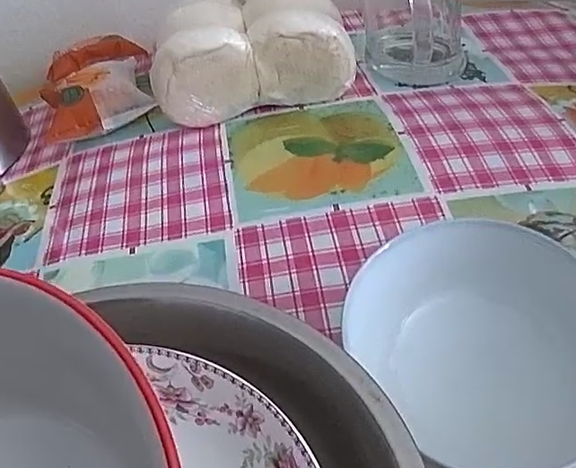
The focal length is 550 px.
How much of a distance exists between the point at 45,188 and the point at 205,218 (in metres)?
0.144

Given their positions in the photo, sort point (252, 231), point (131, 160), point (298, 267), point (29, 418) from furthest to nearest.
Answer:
point (131, 160) → point (252, 231) → point (298, 267) → point (29, 418)

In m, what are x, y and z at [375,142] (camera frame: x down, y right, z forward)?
(-0.062, 0.060, 0.365)

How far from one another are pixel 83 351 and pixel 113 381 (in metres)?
0.011

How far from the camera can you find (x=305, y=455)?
157 mm

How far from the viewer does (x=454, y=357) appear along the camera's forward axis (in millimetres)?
217

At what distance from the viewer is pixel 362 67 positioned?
0.457 meters

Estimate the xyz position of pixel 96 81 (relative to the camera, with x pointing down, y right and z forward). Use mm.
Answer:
(-128, -144, 415)

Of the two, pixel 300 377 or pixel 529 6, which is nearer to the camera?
pixel 300 377

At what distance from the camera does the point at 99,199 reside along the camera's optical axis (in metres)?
0.362

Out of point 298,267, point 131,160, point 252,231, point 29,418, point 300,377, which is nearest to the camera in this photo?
point 29,418

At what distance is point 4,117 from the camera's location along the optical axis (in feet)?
1.397

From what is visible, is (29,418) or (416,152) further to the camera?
(416,152)

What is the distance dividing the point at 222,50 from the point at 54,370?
29.6 cm

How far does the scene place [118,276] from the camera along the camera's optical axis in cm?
30.9

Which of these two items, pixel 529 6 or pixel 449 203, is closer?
pixel 449 203

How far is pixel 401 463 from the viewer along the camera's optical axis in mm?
151

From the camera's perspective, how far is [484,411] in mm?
199

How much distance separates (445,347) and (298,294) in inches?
3.50

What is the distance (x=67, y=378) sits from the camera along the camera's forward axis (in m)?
0.122

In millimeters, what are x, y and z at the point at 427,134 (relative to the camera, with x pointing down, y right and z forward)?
(-70, 97, 367)

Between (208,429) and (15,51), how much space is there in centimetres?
52.3

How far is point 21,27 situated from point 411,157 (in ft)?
1.427
